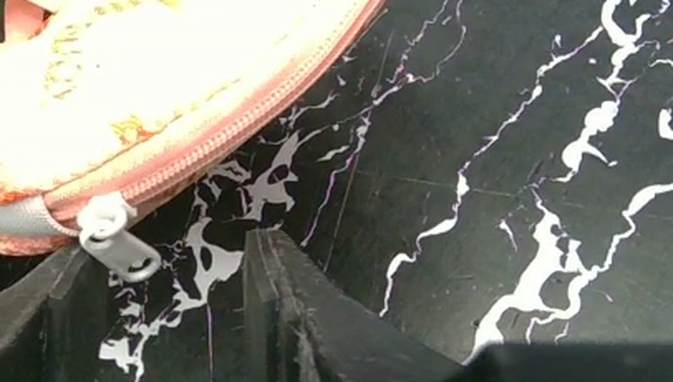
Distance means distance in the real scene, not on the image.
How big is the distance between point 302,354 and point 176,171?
0.05 meters

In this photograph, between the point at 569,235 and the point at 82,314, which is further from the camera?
the point at 569,235

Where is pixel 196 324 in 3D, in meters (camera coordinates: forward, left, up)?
(0.264, 0.052, -0.050)

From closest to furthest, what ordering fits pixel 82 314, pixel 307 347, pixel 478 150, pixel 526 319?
pixel 307 347 → pixel 82 314 → pixel 526 319 → pixel 478 150

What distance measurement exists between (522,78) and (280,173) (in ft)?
0.31

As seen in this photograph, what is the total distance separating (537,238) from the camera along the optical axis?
0.828 feet

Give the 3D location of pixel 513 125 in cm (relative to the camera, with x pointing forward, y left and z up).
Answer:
(27.0, -6.1, 2.4)

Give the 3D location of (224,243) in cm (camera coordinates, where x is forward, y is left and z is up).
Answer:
(27.5, 4.4, -2.0)

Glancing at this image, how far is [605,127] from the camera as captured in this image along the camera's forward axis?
263 millimetres

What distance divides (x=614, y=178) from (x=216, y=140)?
0.17 meters

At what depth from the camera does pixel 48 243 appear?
0.416ft

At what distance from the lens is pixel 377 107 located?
28.4 centimetres

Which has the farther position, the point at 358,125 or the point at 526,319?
the point at 358,125

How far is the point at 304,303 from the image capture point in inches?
3.94

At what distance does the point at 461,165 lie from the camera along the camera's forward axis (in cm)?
26.8

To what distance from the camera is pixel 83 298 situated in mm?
120

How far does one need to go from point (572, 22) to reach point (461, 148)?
0.06 metres

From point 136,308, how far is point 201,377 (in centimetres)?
3.9

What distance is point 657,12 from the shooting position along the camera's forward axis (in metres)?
0.28

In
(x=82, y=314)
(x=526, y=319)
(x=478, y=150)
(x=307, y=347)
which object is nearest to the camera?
(x=307, y=347)

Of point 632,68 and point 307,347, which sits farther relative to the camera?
point 632,68

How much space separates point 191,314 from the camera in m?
0.27
